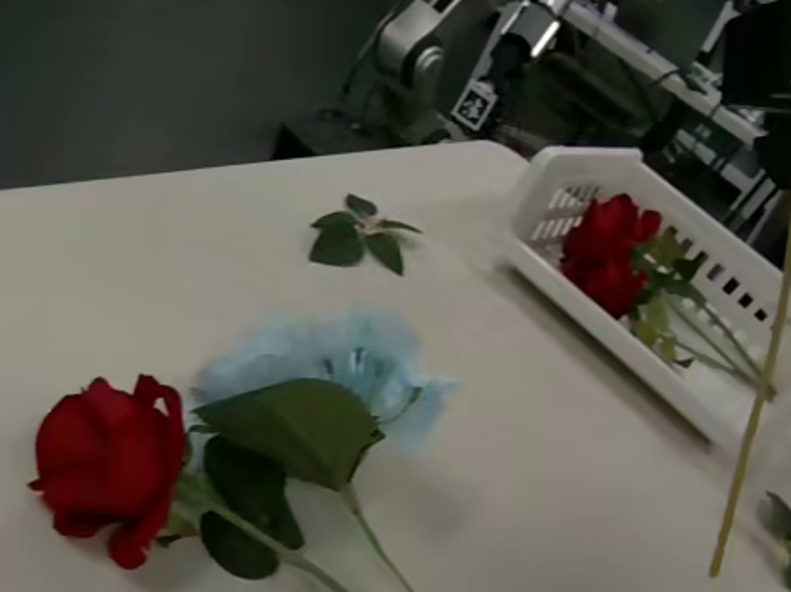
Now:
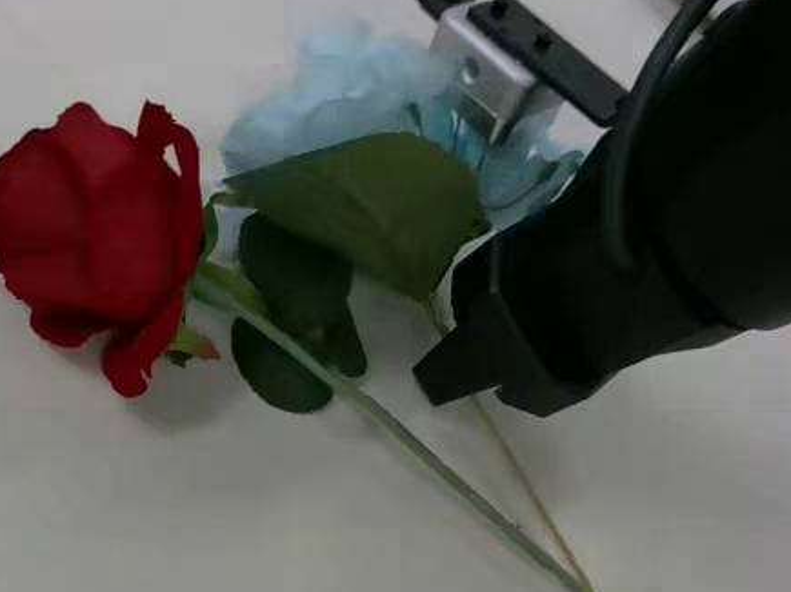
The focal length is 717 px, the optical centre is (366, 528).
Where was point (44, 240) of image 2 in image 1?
[75, 463]
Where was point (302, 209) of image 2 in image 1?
[250, 434]
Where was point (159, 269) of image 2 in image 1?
[155, 477]
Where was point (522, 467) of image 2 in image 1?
out of view
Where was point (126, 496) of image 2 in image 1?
out of view
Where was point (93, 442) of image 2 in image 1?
out of view
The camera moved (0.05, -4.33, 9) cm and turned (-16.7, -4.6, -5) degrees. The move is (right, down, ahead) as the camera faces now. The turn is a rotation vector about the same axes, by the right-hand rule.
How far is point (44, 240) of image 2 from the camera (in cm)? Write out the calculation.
In image 1: (75, 463)
Lens distortion: small
Corrected for the turn = (75, 463) rotated by (16.7, 4.6, 5) degrees = (137, 221)
Parallax in x = 137 - 44 = 93 px
Pixels from centre = 137 - 366 = -229 px
Depth = (focal length · move right - pixels from centre · move ahead) / parallax = (717 · 0.05 - (-229) · 9) / 93 = (35.85 - (-2061)) / 93 = 2096.85 / 93 = 22.5 cm
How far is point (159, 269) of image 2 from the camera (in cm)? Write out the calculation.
In image 1: (155, 477)
Lens distortion: small
Corrected for the turn = (155, 477) rotated by (16.7, 4.6, 5) degrees = (219, 242)
Parallax in x = 219 - 159 = 60 px
Pixels from centre = 219 - 366 = -147 px
Depth = (focal length · move right - pixels from centre · move ahead) / parallax = (717 · 0.05 - (-147) · 9) / 60 = (35.85 - (-1323)) / 60 = 1358.85 / 60 = 22.6 cm
